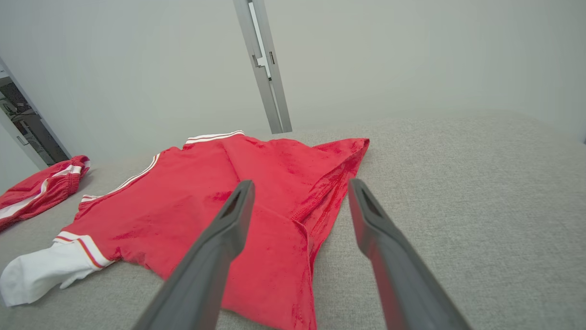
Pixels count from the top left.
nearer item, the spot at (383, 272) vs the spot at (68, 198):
The spot at (383, 272).
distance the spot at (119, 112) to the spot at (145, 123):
10.7 cm.
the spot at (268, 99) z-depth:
78.0 cm.
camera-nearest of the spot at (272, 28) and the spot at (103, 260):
The spot at (103, 260).
